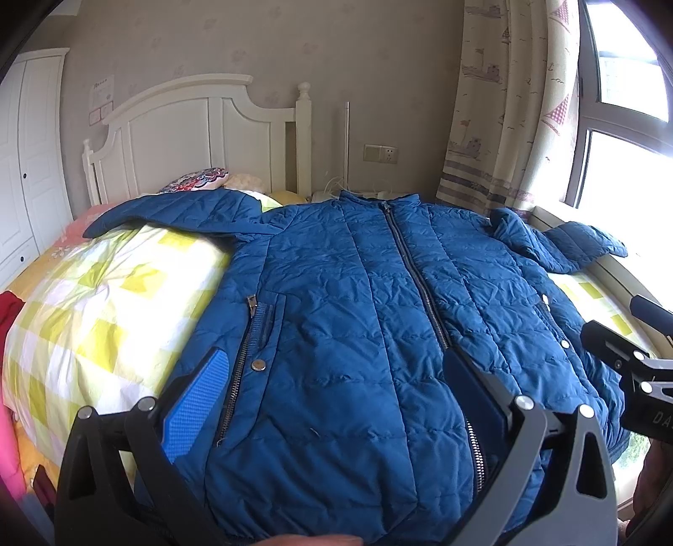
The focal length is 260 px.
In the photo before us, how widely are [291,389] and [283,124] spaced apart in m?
1.196

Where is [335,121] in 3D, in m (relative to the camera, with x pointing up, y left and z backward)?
(0.742, -0.002, -1.081)

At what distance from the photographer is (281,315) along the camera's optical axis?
0.258 m

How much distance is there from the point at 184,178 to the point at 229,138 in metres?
0.290

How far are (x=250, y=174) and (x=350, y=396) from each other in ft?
4.038

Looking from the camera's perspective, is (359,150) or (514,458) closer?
(514,458)

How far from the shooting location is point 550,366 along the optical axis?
0.183 metres

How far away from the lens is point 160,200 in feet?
1.400

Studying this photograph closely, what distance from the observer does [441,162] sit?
1196mm

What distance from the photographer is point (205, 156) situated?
109.6 cm

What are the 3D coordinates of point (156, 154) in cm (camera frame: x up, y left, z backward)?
(66.6, 96.7, -104.9)

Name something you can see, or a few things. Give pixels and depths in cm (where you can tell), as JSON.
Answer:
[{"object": "bed", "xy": [97, 303]}, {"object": "blue quilted jacket", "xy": [358, 318], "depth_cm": 25.0}]

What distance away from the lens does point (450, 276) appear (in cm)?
32.3

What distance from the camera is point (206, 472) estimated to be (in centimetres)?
12.0

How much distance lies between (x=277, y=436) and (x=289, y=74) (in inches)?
52.49

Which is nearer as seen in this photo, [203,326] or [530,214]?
[203,326]

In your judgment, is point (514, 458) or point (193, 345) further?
point (193, 345)

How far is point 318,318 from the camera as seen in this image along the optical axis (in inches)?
9.83
